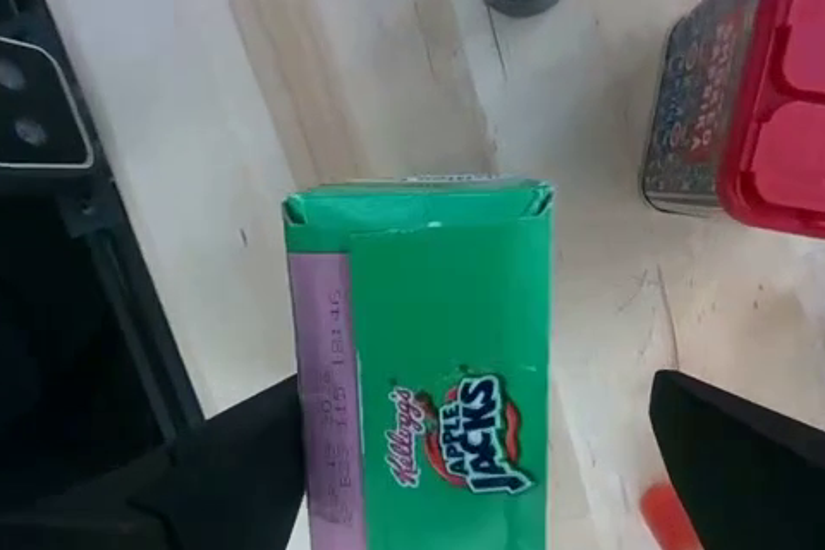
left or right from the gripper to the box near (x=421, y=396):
left
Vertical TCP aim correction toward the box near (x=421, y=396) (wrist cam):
up
